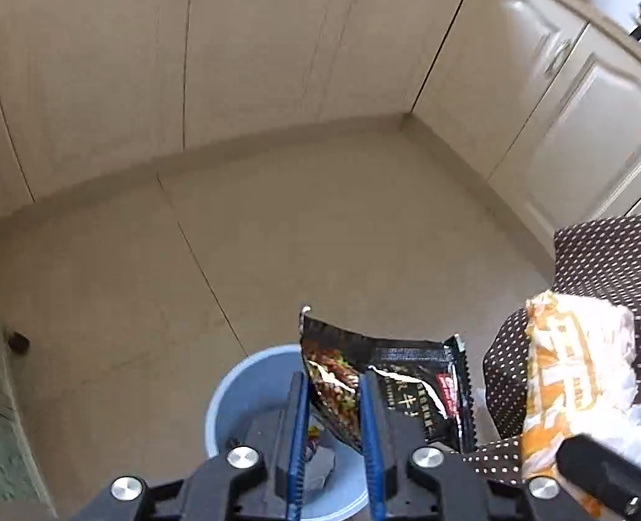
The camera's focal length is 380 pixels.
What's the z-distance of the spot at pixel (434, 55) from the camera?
The depth is 117.6 centimeters.
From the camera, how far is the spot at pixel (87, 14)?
About 52.3 centimeters from the camera.
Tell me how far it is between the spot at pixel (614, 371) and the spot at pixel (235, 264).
Somewhere around 84.2 centimeters.
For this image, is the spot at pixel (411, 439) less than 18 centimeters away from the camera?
yes
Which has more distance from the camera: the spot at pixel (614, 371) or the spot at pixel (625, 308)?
I'd go with the spot at pixel (625, 308).
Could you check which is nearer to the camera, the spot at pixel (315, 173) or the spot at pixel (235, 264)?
Going with the spot at pixel (235, 264).
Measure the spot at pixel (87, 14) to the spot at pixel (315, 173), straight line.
My estimate is 79.8 centimeters.
